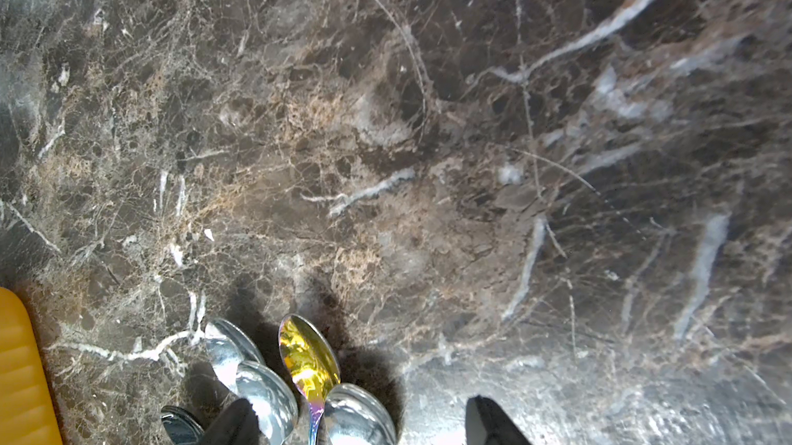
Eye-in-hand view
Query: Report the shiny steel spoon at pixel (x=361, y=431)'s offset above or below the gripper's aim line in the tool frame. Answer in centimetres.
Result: It's 7 centimetres down in the gripper's frame.
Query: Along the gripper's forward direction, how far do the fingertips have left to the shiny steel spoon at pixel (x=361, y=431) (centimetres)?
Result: 4 centimetres ahead.
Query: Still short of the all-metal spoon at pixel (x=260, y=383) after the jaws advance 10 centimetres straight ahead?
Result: nope
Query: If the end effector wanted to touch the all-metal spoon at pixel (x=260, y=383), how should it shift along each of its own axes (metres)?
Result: Move the gripper 0.05 metres left, 0.07 metres down and 0.06 metres forward.
